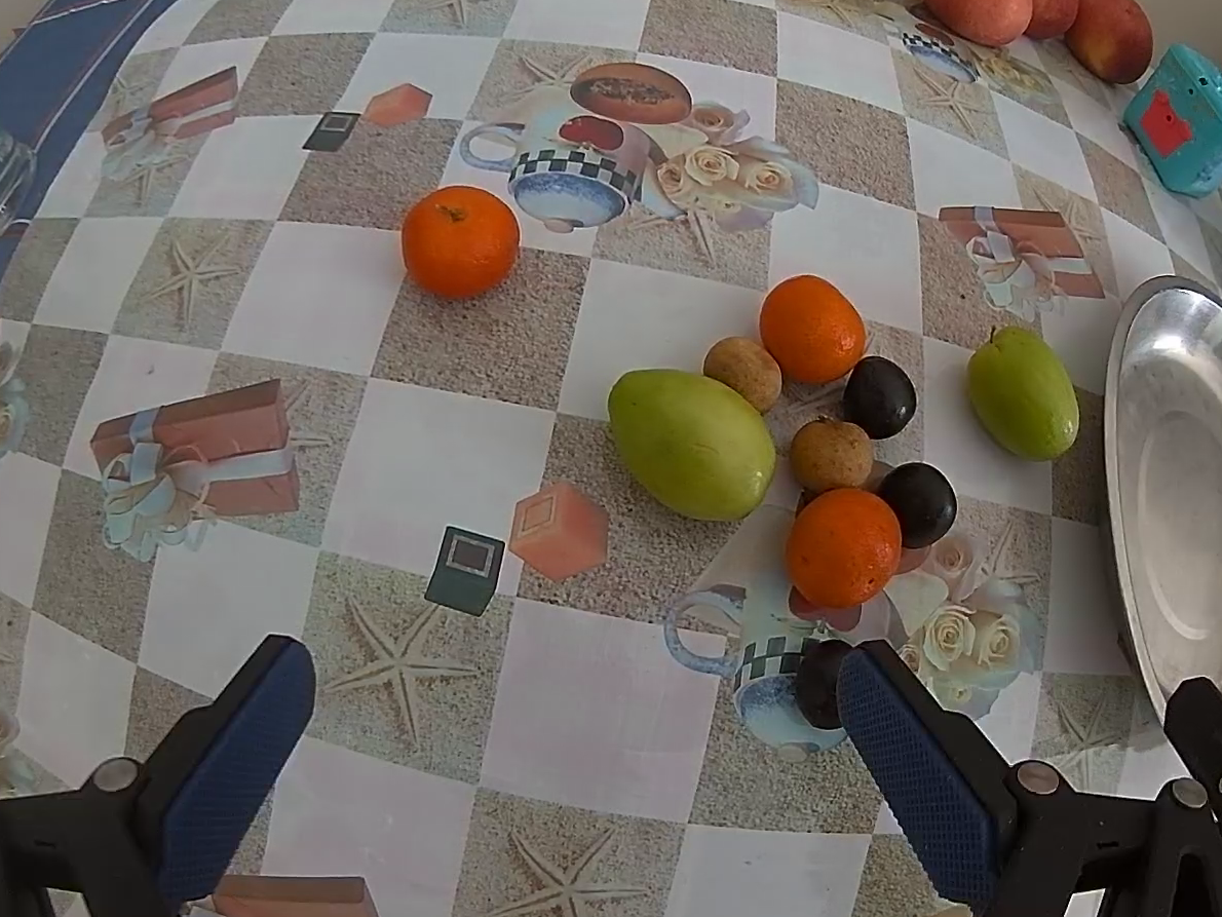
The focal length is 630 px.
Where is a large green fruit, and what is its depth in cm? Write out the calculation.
Location: (689, 444)
Opposite edges: (607, 399), (769, 485)
Apparent size = sqrt((769 - 607)^2 + (485 - 399)^2) = 183 px
Real size: about 5.2 cm
Distance = focal length * real size / apparent size = 630 * 5.2 / 183 = 17.9 cm
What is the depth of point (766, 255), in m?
0.22
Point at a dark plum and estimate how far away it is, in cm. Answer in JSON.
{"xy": [819, 693], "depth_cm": 16.7}
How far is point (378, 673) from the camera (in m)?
0.18
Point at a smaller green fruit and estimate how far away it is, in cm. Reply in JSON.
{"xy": [1025, 392], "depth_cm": 17.3}
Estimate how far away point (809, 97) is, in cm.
24.2
